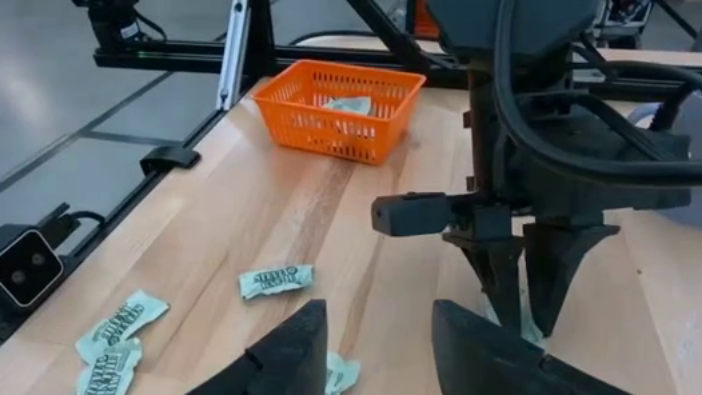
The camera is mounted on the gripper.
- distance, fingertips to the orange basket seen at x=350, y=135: 32.9 centimetres
